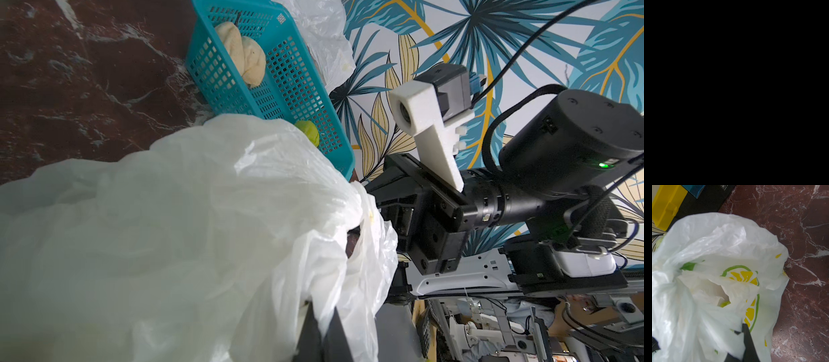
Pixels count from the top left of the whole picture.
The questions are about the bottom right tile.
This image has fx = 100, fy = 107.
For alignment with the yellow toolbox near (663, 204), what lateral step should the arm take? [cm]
left by 23.1
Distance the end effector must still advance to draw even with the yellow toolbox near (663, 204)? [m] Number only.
0.278
